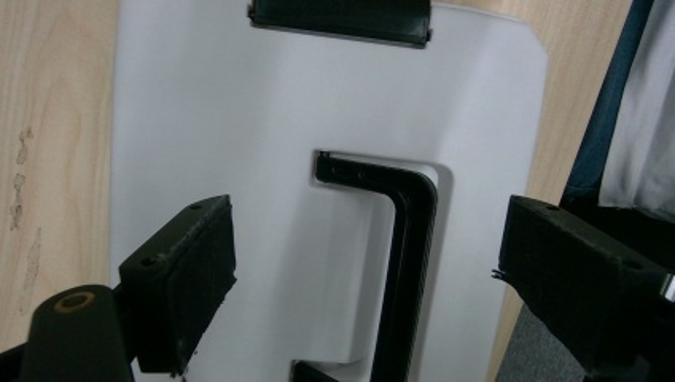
Along the camera's viewing axis, the lid at <263, 102> is 14.7 centimetres out.
The scene depth at the spot at pixel <69, 323> is 6.0 centimetres.
Measured from the camera, the spot at pixel <475, 215> is 15.2 centimetres away.
The spot at pixel <355, 89> lies at roughly 14.4 centimetres from the camera.
For the spot at pixel <468, 293> versus the spot at pixel <188, 295>, the deeper object is the spot at pixel <468, 293>.
